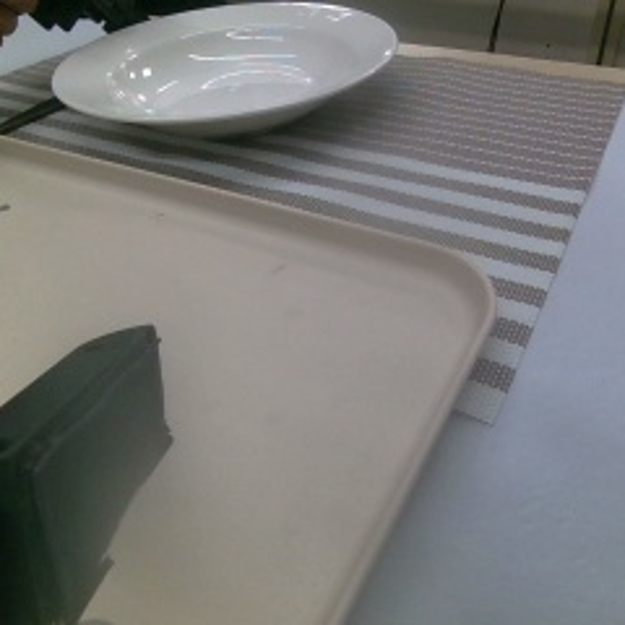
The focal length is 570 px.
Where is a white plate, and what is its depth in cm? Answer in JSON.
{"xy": [225, 71], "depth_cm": 40.0}
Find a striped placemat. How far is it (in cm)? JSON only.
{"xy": [449, 157], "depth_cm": 30.2}
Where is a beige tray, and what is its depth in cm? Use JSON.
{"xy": [321, 319], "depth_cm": 21.1}
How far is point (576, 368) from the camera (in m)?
0.192
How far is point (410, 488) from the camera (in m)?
0.152
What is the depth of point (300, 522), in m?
0.154
